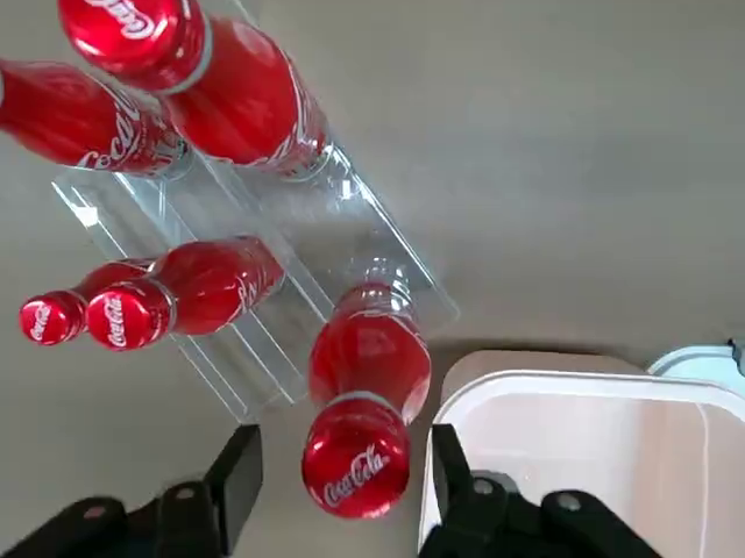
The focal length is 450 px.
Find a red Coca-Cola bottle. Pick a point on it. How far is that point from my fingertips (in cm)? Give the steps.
Where the fingertips would meet: at (349, 438), depth ≈ 15.6 cm
Red Coca-Cola bottle: at (234, 93), depth ≈ 15.0 cm
Forward = object depth - fingertip depth = 15.0 - 15.6 = -0.6 cm
Right of the fingertips ≈ -3.8 cm
Down from the fingertips ≈ -11.7 cm
Total distance = sqrt(forward^2 + right^2 + down^2) = sqrt((-0.6)^2 + (-3.8)^2 + (-11.7)^2) = 12.3 cm
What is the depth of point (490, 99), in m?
0.409
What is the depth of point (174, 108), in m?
0.155
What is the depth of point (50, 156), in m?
0.235
